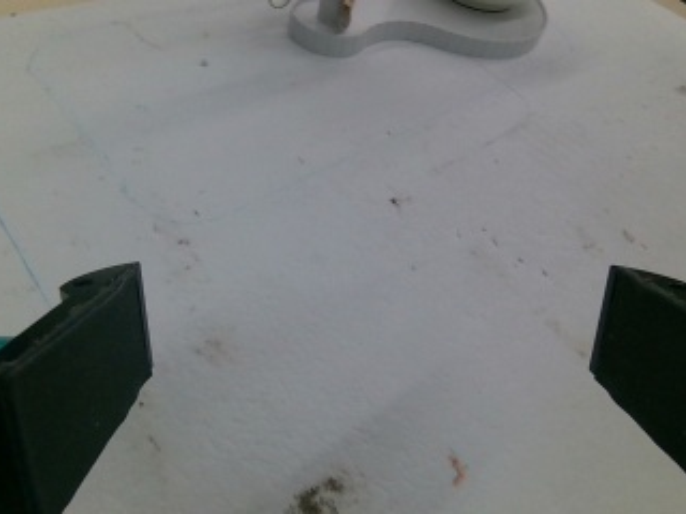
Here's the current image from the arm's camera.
- depth reading for the surface at x=46, y=228: 8.0 inches
- closer to viewer the surface at x=73, y=123 vs the surface at x=140, y=39: the surface at x=73, y=123
- estimated 3D distance, the surface at x=73, y=123 to the surface at x=110, y=127: 0.7 inches
- distance from camera to the surface at x=378, y=35: 13.8 inches
